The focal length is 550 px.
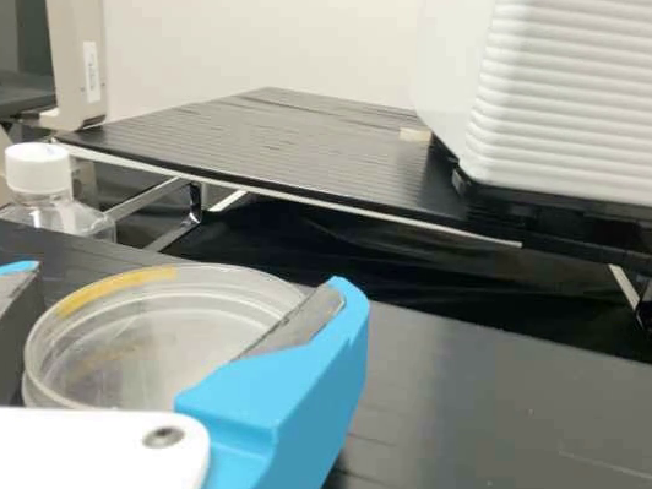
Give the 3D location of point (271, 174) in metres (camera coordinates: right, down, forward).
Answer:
(-0.045, -0.057, 0.452)

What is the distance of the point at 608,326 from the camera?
2.077 ft

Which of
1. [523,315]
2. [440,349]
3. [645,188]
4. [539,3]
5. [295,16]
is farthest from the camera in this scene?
[295,16]

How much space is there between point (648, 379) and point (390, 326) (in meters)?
0.11

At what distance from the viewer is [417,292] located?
66.7 centimetres

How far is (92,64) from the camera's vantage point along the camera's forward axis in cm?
48.6

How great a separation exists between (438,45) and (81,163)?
1.239 feet

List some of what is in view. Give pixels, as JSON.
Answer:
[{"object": "petri dish", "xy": [153, 348]}]

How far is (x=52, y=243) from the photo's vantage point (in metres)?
0.29

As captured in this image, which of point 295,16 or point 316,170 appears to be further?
point 295,16

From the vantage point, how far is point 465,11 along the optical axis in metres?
0.42

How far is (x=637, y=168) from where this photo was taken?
12.75 inches

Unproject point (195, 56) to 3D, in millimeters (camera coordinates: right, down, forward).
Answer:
(-247, -356, 1056)

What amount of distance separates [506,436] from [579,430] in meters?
0.03

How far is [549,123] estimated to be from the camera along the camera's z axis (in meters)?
0.32

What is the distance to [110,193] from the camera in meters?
0.65

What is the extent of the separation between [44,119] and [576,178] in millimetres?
435
